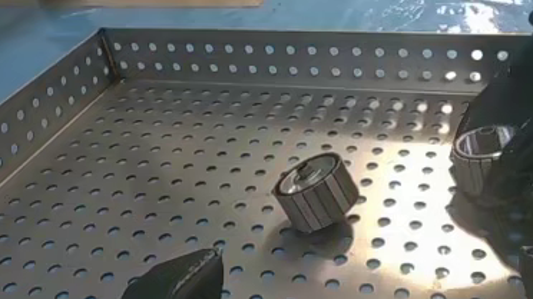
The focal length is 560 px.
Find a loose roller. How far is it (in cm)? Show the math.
Location: (314, 192)
Endpoints: (284, 210), (351, 177)
Span in the image = √((351 - 284)² + (210 - 177)²) = 75 px
Actual span ≈ 3.5 cm
Depth = focal length × actual span / span in the image = 560 × 3.5 / 75 = 26.1 cm
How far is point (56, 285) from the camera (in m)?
0.266
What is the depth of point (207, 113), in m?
0.379
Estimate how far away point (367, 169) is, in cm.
30.7
